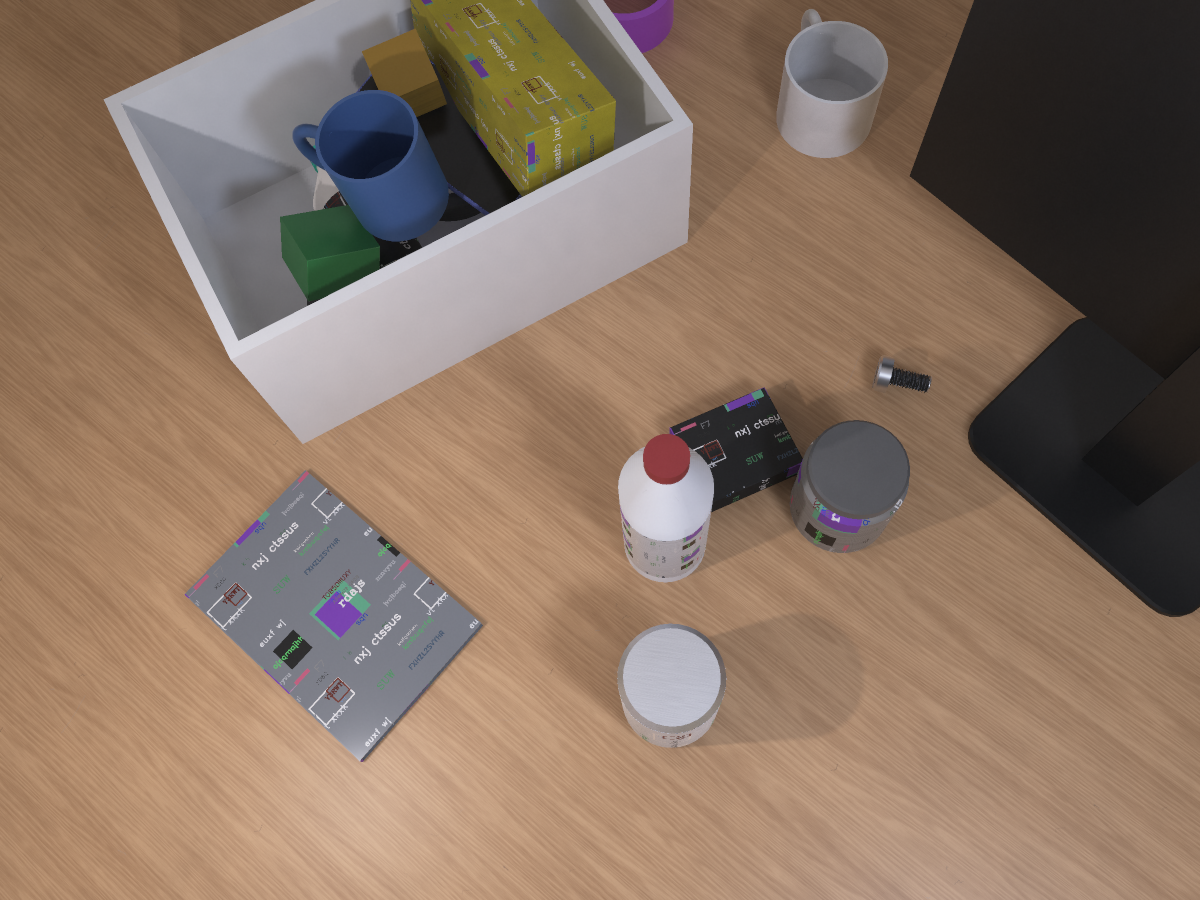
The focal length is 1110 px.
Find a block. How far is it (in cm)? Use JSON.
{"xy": [327, 250], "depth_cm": 86.1}
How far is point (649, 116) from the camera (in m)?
0.881
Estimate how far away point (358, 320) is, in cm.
82.5
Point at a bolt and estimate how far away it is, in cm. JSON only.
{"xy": [898, 377], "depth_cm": 91.5}
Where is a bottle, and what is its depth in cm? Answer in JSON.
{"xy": [665, 508], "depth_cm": 73.5}
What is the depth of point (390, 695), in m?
0.856
